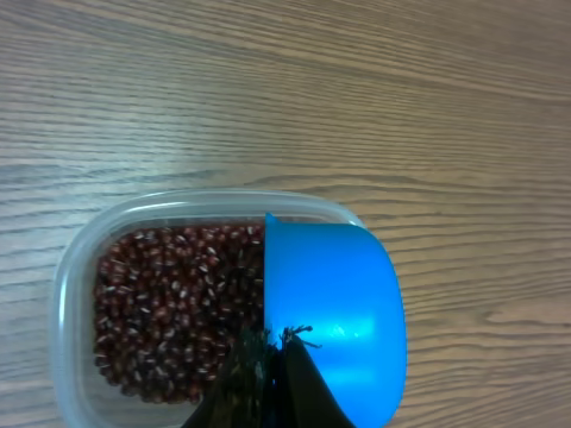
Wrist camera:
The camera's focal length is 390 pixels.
point 104,376 range from camera - 0.190 meters
point 119,360 depth from viewpoint - 0.190 meters
point 489,171 depth estimate - 0.357 meters
less depth (point 472,328 vs point 535,30) - point 472,328
